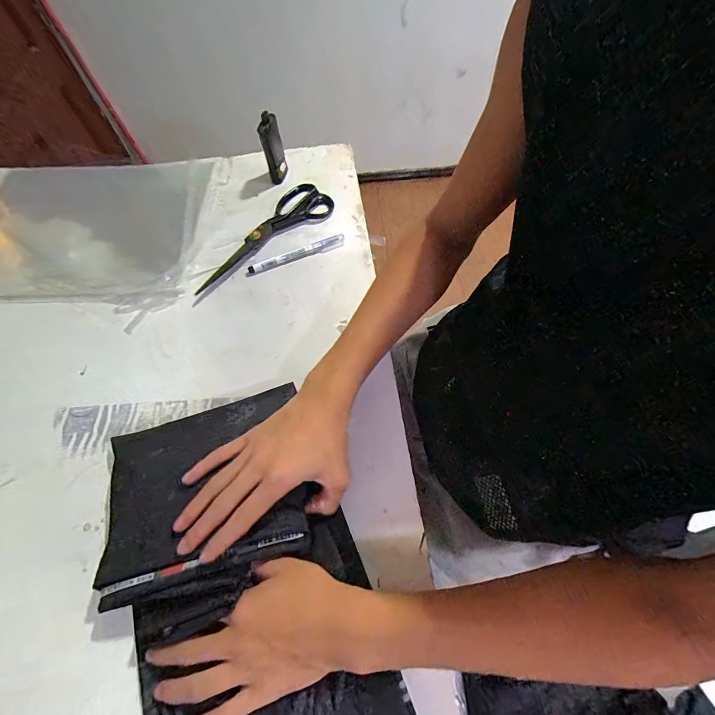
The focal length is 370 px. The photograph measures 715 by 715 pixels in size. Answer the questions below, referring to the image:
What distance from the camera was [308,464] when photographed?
32.0cm

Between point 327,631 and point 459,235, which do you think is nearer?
point 327,631

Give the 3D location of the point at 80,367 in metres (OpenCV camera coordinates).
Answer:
(-0.335, 0.012, 0.444)

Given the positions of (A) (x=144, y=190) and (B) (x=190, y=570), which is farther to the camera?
(A) (x=144, y=190)

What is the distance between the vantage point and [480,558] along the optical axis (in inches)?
15.53

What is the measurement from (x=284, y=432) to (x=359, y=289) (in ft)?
0.762

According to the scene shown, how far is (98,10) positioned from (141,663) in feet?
1.951

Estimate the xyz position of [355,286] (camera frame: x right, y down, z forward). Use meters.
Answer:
(-0.003, -0.095, 0.491)

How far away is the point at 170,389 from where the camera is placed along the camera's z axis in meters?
0.431

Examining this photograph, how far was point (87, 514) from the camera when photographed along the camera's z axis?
14.59 inches

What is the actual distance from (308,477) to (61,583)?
0.255 meters

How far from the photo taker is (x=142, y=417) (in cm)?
41.6

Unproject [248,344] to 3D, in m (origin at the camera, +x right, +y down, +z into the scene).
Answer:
(-0.135, -0.016, 0.458)

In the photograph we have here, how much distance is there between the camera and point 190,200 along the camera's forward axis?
60.5 centimetres

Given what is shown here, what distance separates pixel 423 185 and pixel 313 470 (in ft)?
6.161

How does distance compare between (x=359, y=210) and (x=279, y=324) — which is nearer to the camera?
(x=279, y=324)

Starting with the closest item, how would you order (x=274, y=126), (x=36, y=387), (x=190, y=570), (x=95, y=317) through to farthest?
(x=190, y=570)
(x=36, y=387)
(x=95, y=317)
(x=274, y=126)

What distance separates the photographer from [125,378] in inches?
17.30

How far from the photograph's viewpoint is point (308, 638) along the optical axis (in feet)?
0.902

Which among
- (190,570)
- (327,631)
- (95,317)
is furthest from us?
(95,317)

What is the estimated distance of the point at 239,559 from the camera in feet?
1.002

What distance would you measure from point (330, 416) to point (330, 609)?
0.491 feet

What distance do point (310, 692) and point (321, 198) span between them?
0.565 metres
